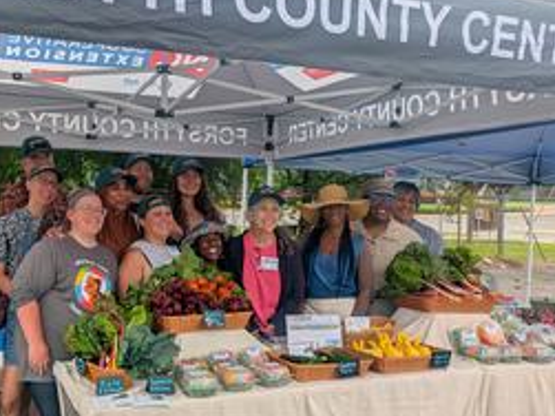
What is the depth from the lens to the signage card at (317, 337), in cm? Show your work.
Opposite edges: (285, 334), (343, 334)
Actual size across the line of sight ≈ 25.9 cm
Size in the image = 343 − 285 = 58 px
Focal length ≈ 640 px
Depth = focal length × actual size / size in the image = 640 × 25.9 / 58 = 285.8 cm
